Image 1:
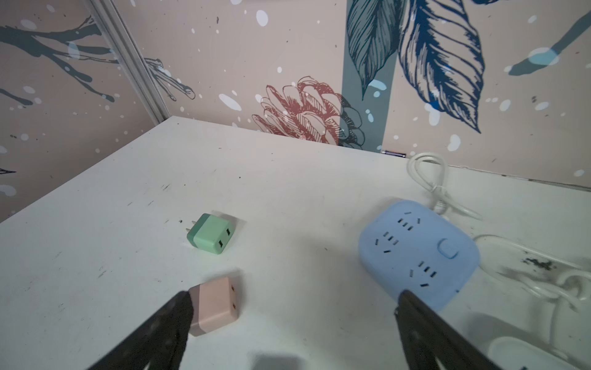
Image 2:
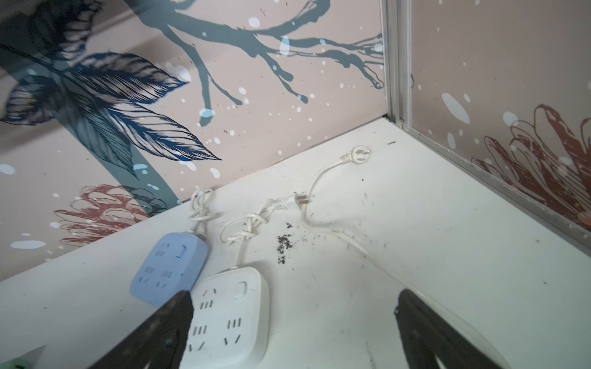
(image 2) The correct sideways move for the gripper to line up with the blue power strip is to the left.
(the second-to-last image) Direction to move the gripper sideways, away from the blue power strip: left.
